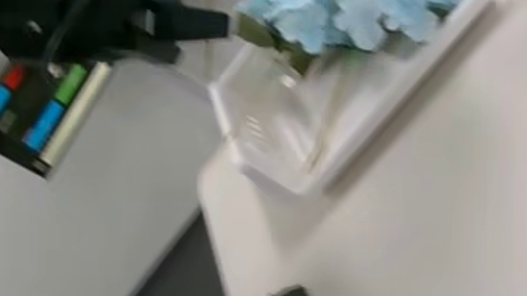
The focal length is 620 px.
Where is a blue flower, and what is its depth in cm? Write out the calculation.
Location: (357, 13)
Opposite edges: (336, 14), (382, 12)
Size in the image = sqrt((382 - 336)^2 + (14 - 12)^2) = 46 px
Actual size ≈ 5.6 cm
Depth = focal length * actual size / size in the image = 620 * 5.6 / 46 = 75.5 cm
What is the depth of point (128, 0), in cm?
46.5
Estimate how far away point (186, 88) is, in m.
2.44
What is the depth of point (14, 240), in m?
2.50
